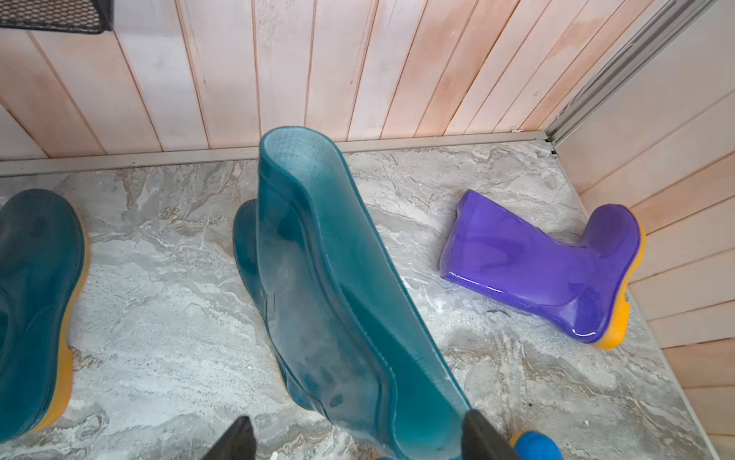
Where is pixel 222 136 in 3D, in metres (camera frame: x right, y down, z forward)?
(-0.208, -0.124, 0.449)

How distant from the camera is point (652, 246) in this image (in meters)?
0.578

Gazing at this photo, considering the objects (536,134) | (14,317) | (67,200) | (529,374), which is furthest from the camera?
(536,134)

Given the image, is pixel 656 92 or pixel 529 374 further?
pixel 656 92

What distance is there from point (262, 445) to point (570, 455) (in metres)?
0.402

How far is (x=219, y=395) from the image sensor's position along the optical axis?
1.084 ft

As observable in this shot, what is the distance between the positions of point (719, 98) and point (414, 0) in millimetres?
478

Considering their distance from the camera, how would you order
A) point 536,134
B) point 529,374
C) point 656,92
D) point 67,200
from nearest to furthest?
1. point 67,200
2. point 529,374
3. point 656,92
4. point 536,134

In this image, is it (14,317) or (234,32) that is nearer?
(14,317)

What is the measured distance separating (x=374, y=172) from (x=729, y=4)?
538 mm

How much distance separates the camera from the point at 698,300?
0.533m

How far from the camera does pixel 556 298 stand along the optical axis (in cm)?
45.5

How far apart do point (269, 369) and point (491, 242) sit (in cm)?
34.6

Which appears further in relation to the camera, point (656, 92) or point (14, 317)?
point (656, 92)

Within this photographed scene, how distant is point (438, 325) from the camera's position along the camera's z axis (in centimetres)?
43.5

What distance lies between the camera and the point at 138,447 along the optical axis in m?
0.294

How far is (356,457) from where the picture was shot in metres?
0.342

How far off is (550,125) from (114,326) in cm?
82.3

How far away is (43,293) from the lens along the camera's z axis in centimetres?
28.8

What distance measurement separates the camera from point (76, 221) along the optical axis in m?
0.348

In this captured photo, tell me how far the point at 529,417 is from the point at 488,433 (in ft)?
1.412

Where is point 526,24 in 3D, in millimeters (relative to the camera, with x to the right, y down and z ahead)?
(222, -268, 462)

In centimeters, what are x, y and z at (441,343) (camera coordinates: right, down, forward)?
(10.1, 14.7, 42.6)
